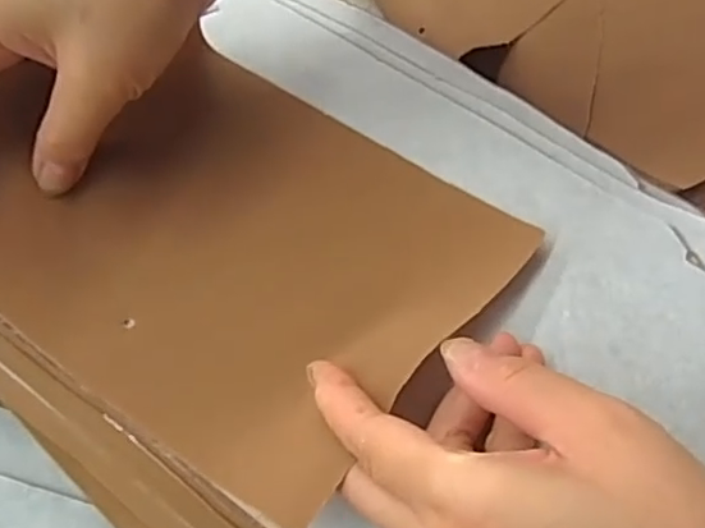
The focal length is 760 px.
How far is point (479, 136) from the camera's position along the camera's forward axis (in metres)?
0.305

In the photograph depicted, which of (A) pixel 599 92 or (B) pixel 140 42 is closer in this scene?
(B) pixel 140 42

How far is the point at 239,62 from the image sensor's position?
32.1 cm

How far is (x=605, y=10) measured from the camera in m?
0.383

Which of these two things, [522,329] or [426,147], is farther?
[426,147]

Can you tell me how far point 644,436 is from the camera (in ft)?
0.625

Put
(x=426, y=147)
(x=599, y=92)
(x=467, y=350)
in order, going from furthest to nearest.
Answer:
1. (x=599, y=92)
2. (x=426, y=147)
3. (x=467, y=350)

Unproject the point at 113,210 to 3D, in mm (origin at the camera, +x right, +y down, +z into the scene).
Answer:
(-90, -20, 285)

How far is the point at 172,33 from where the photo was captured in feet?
0.830

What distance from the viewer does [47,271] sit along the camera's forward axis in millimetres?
272

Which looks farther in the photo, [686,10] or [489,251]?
[686,10]

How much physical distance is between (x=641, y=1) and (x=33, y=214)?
303 mm

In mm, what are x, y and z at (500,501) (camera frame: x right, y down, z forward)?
(36, 58, 181)

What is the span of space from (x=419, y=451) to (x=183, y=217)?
137 millimetres

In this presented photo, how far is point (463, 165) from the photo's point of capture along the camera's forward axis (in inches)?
11.62

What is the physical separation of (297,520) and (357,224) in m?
0.113

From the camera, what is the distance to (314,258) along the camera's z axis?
0.276 meters

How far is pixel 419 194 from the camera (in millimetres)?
289

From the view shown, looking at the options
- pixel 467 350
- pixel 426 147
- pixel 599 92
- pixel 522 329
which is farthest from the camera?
pixel 599 92

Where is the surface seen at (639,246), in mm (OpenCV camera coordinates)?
(105, -6, 280)

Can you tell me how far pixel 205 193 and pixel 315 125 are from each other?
5.3 centimetres

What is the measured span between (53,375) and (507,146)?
0.191 m
